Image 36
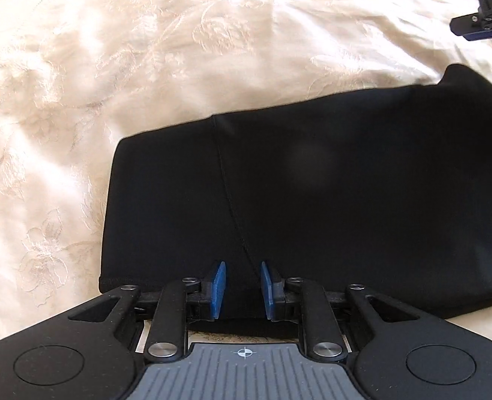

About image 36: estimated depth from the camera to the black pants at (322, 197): 17.9 cm
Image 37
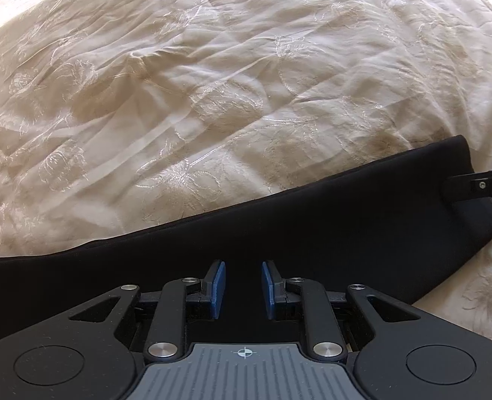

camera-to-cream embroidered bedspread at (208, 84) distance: 23.1 cm
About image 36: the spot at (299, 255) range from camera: 15.9 cm
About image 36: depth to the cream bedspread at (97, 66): 23.6 cm
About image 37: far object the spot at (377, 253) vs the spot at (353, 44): the spot at (353, 44)
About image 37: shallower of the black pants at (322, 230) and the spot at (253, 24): the black pants at (322, 230)
